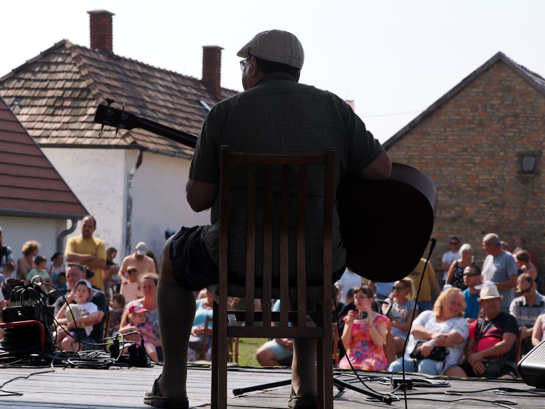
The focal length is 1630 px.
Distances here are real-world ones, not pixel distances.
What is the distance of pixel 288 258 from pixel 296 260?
4 centimetres

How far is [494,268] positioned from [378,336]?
5.34 m

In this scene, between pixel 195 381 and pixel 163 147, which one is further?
pixel 163 147

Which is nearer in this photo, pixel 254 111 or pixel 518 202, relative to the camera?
pixel 254 111

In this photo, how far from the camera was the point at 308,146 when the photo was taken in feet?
21.5

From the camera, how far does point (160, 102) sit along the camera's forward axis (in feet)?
156

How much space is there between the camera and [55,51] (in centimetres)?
4422

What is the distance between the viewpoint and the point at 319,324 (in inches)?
262

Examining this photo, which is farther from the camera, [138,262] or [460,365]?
[138,262]

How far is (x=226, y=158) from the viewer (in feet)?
20.4

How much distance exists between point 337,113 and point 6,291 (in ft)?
41.7

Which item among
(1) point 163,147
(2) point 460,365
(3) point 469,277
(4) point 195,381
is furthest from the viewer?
(1) point 163,147

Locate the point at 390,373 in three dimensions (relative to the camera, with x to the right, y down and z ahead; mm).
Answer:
(760, 1091, 10510)

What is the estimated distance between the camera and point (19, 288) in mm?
11572

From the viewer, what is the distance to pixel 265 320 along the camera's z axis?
641 centimetres

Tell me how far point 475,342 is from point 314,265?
26.9 ft

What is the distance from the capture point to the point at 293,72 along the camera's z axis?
7.01 meters

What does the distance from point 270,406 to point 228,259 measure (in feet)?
4.17

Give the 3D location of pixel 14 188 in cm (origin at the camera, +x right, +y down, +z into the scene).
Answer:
(-503, -31, 3182)

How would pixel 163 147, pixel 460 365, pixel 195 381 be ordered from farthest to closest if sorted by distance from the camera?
pixel 163 147 → pixel 460 365 → pixel 195 381

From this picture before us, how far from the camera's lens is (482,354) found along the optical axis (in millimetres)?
14205

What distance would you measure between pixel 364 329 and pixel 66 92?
2778 cm

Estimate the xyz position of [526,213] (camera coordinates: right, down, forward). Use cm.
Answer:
(655, 24, 4207)
